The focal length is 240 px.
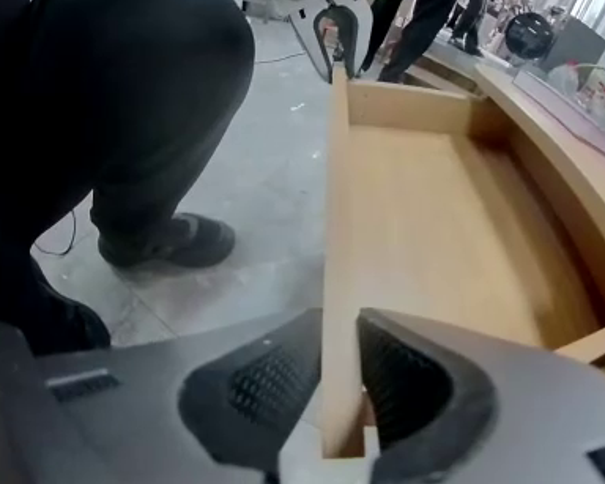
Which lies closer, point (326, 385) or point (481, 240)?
point (326, 385)

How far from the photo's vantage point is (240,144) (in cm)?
74.8

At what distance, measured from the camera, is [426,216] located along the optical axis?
20.2cm

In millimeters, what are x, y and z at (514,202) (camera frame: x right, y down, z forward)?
(242, -35, 204)

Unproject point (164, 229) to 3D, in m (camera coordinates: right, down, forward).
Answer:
(-0.272, -0.016, 0.447)

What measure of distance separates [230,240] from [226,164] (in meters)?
0.284

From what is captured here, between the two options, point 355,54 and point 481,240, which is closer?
point 481,240

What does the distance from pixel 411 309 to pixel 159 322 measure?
0.484 meters

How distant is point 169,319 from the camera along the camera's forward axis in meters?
0.464

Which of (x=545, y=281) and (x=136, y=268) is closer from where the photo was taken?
(x=545, y=281)

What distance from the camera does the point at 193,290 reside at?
0.499m

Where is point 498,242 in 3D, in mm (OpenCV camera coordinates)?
(185, 8, 181)

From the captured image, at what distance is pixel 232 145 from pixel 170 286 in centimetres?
48.1

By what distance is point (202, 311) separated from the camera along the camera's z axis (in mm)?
481

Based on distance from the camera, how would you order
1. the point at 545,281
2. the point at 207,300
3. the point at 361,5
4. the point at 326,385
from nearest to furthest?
the point at 326,385, the point at 545,281, the point at 361,5, the point at 207,300

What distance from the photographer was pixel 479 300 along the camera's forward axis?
15.6 cm

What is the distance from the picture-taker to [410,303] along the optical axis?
0.161 meters

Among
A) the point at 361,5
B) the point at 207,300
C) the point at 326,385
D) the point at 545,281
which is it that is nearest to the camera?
the point at 326,385

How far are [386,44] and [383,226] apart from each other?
204.3cm

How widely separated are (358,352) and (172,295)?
0.490 meters

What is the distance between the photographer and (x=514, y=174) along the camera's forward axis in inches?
8.97

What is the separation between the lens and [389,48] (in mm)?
1392

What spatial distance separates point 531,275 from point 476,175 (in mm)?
135
